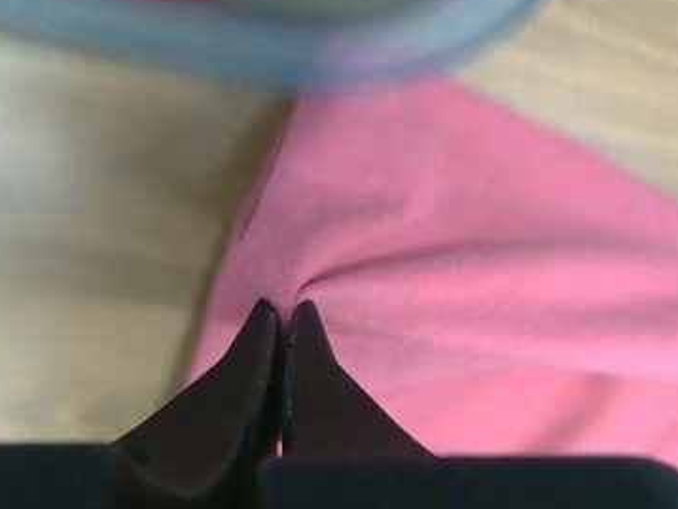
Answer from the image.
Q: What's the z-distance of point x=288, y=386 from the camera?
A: 0.099 m.
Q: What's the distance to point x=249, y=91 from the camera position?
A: 0.232 m.
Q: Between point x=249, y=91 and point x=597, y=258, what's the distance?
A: 0.124 m.
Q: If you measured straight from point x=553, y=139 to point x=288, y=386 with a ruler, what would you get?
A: 0.188 m.
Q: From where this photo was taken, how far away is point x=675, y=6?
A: 0.273 m.
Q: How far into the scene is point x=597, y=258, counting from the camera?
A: 0.241 m.
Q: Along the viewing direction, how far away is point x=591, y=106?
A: 0.269 m.
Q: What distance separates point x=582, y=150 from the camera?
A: 0.264 m.
